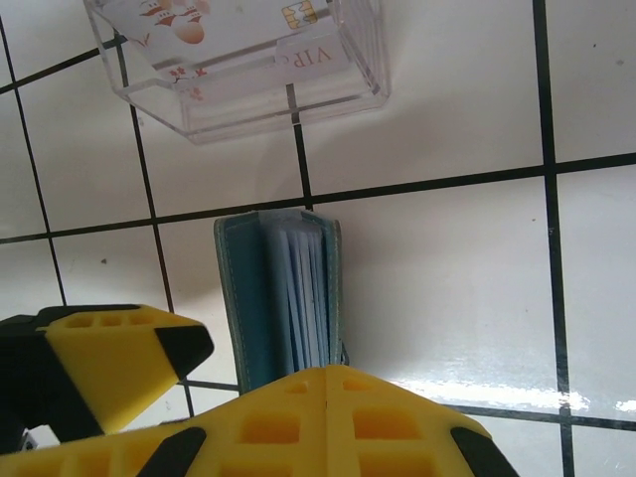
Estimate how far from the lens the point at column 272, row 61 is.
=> About 6.3 inches.
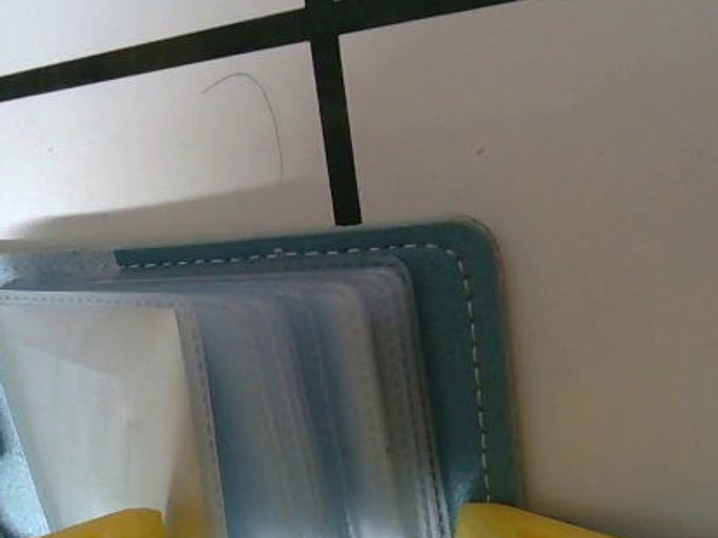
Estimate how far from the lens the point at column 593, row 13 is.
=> About 2.9 inches.
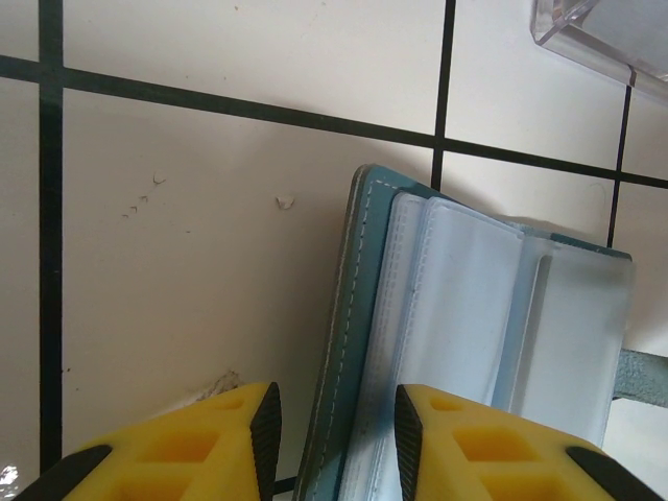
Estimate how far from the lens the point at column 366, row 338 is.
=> About 3.5 inches.
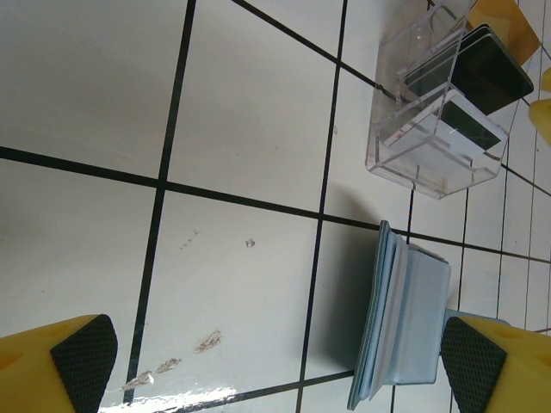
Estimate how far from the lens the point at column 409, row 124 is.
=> About 8.7 inches.
